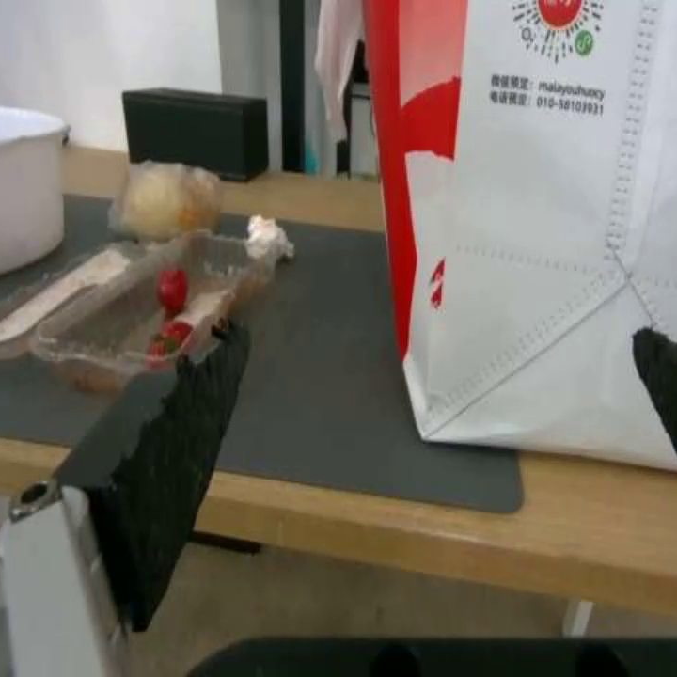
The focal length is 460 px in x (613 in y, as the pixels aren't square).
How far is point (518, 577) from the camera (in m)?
0.243
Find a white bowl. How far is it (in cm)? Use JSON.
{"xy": [4, 149], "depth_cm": 39.1}
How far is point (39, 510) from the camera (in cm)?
7.3
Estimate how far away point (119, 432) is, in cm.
8.5
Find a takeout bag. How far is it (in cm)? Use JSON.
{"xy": [606, 167], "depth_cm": 22.9}
